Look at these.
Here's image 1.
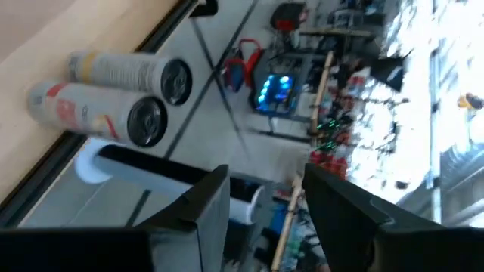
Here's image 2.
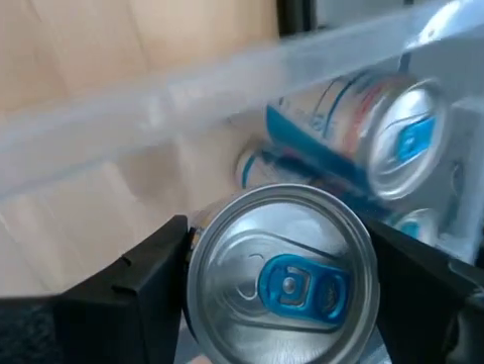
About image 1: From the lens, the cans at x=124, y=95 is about 0.2 m away.
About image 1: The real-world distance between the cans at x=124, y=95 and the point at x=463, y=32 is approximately 4.7 m.
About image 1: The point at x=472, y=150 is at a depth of 3.0 m.
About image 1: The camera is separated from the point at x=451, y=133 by 3.2 m.
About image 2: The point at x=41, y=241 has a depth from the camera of 0.2 m.
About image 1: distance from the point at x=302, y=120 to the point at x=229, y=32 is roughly 1.4 m
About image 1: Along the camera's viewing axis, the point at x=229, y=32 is 2.3 m out.
